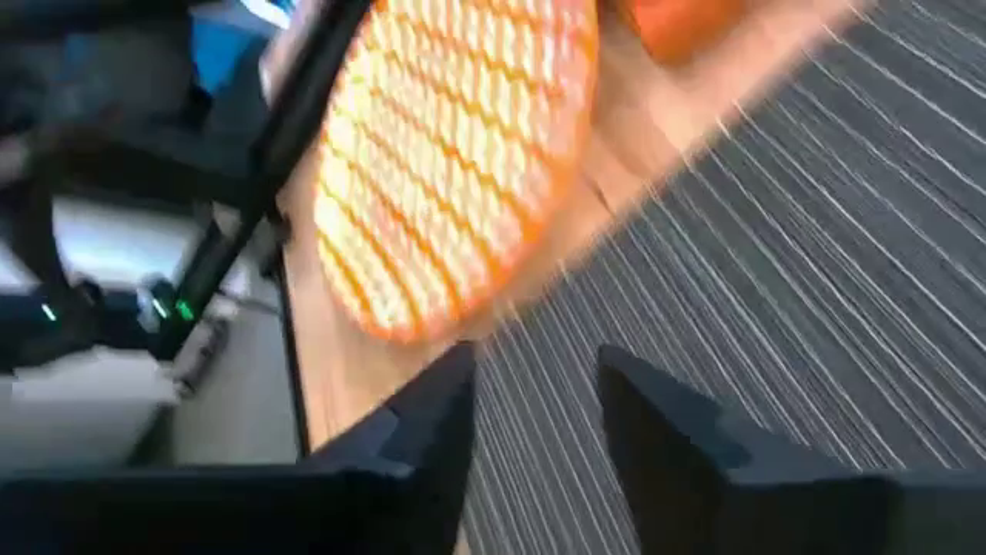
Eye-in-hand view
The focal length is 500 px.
In its own frame, the gripper should go toward the plate at (x=461, y=170) by 1 inch left and 1 inch up.
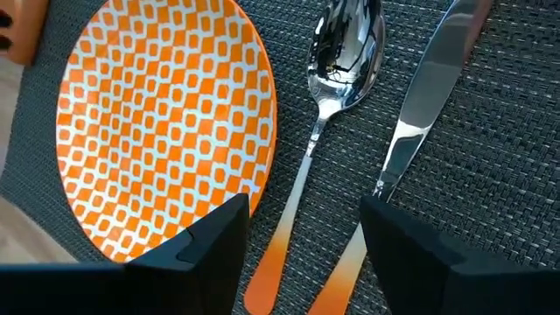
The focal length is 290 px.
In its own frame, the gripper should go toward the spoon at (x=323, y=115) by 1 inch right and 1 inch up.
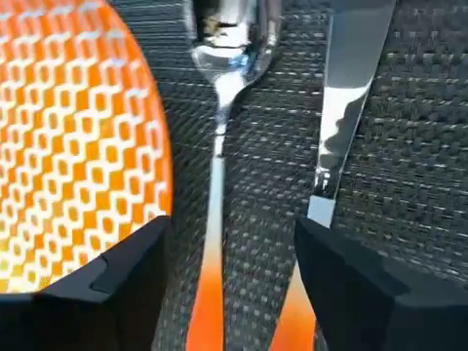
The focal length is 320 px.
In its own frame, the gripper should go toward the spoon at (x=222, y=58) by 0 inches left and 2 inches up.
